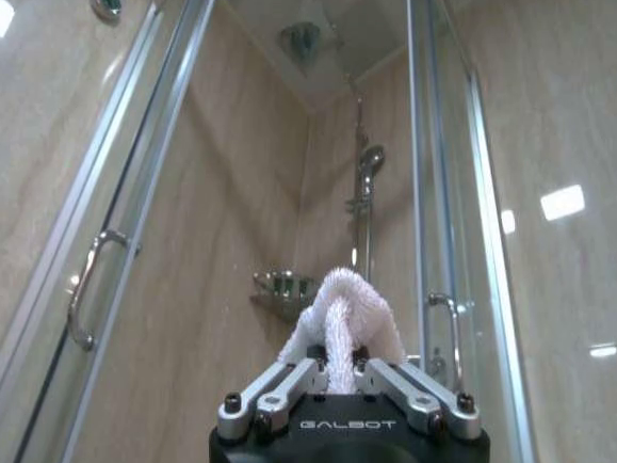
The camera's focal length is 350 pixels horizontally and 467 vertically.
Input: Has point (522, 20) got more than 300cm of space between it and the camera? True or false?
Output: False
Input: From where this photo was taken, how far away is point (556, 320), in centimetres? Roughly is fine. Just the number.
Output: 82
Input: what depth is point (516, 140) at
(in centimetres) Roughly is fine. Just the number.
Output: 107
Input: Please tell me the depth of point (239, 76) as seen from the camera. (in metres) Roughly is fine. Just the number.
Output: 1.61
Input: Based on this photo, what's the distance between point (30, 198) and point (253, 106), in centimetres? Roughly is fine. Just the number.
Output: 95
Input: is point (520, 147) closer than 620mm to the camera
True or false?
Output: False
